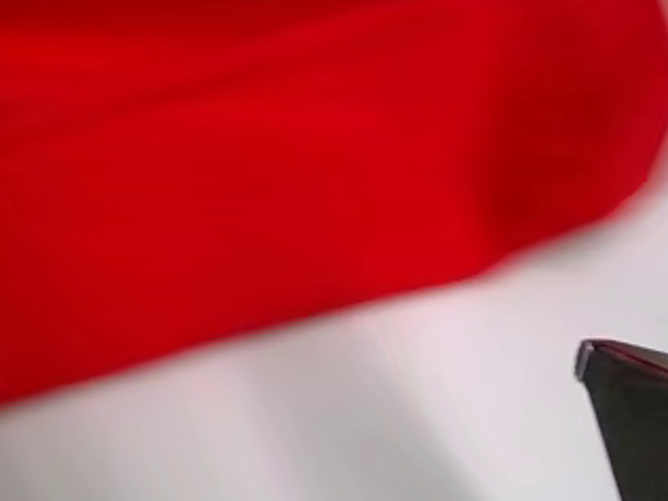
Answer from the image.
Distance to pixel [290, 307] exceeds distance to pixel [639, 476] by how much?
A) 0.064 meters
B) 0.108 meters
A
what depth is pixel [647, 497] at
A) 0.043 meters
B) 0.089 meters
C) 0.377 meters
D) 0.184 meters
B
What's the distance from my viewpoint to pixel [406, 354]?
A) 0.221 meters
B) 0.454 meters
C) 0.154 meters
D) 0.317 meters
C
How far off is pixel [639, 476] from pixel [290, 307]?
A) 0.136 meters
B) 0.044 meters
C) 0.077 meters
D) 0.025 meters
C
